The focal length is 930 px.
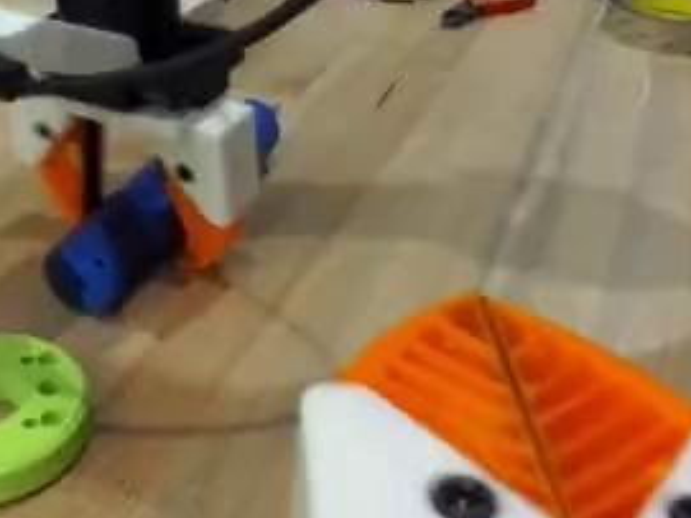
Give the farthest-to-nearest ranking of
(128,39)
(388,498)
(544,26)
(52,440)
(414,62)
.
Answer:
(544,26), (414,62), (128,39), (52,440), (388,498)

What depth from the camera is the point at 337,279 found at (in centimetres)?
49.3

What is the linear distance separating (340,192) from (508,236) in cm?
10.4

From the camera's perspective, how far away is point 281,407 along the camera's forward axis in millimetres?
409

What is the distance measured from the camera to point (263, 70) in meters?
0.724

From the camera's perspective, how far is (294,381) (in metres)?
0.423

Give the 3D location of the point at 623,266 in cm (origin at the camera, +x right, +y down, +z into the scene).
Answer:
(15.0, 0.4, 52.4)

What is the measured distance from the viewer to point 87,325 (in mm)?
444

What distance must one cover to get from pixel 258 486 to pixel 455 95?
41.6 cm

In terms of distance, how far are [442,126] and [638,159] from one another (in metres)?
0.131

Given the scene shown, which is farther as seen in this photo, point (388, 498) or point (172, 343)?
point (172, 343)

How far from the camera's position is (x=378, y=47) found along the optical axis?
30.73 inches

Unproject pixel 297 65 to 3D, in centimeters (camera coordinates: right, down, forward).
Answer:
(-3.9, -15.4, 73.8)

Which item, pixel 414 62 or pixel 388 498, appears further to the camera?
pixel 414 62

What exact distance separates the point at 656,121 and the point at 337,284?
12.70 inches

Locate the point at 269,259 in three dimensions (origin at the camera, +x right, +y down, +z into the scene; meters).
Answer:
(-0.042, 0.000, 0.505)

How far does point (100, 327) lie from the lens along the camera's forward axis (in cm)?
44.4

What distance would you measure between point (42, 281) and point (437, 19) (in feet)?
1.653

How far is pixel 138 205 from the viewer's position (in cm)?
46.3

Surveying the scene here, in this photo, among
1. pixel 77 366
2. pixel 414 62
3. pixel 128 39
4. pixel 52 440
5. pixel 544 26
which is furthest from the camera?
pixel 544 26

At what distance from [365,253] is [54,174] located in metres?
0.173

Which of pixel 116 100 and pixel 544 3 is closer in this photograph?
pixel 116 100

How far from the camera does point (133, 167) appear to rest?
1.896 feet
